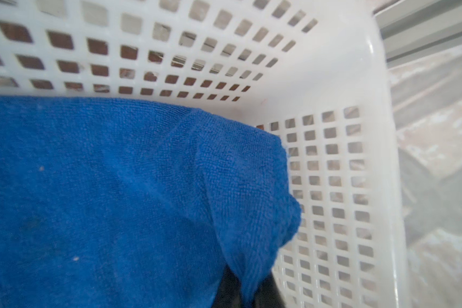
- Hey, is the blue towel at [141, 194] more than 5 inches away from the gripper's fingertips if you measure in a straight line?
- No
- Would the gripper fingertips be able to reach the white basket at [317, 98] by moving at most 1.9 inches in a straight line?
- No
